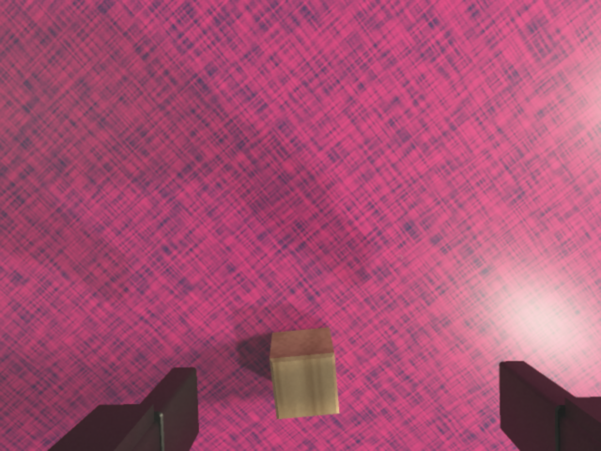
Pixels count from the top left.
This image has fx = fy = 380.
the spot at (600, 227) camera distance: 19 cm
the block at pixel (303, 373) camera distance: 17 cm
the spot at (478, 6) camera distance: 16 cm
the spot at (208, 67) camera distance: 17 cm
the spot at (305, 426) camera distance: 21 cm
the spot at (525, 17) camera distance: 17 cm
